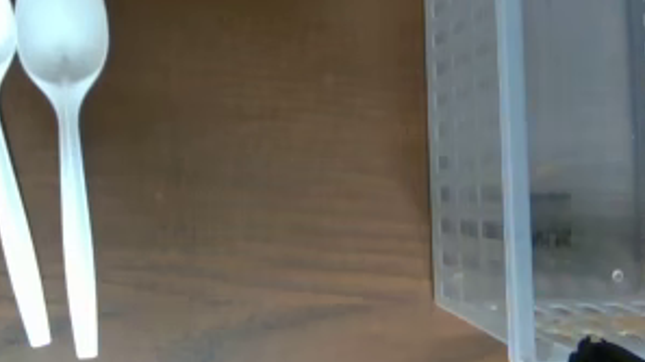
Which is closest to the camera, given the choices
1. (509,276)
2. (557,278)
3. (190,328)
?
(509,276)

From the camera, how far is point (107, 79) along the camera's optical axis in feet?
0.95

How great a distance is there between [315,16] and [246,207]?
91 mm

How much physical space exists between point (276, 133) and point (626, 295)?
182 mm

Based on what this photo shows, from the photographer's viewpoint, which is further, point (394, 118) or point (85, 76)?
point (394, 118)

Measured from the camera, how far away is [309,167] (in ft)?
1.03

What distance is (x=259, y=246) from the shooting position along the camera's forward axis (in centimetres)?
30.6

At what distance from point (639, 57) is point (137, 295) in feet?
0.85

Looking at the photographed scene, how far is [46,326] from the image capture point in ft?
0.92

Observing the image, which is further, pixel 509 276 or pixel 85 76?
pixel 85 76

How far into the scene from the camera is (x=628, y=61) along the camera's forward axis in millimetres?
357

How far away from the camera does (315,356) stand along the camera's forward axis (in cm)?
31.2

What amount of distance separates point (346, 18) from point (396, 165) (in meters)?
0.07

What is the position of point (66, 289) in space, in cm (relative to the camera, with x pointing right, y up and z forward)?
(-10.5, -4.5, 28.3)

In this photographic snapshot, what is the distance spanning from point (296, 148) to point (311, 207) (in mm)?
26

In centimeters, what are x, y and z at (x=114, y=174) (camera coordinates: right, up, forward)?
(-8.8, 0.3, 28.9)

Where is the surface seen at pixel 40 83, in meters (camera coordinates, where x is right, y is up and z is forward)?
(-0.116, 0.040, 0.276)

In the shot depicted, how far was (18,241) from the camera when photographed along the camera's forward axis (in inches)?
10.90

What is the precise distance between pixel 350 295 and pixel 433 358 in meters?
0.05

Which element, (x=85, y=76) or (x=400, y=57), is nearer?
(x=85, y=76)

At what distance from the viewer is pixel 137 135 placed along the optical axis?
292 millimetres

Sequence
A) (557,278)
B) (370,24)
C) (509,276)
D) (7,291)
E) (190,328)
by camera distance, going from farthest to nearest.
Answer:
1. (557,278)
2. (370,24)
3. (190,328)
4. (7,291)
5. (509,276)

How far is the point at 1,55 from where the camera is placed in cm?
27.2
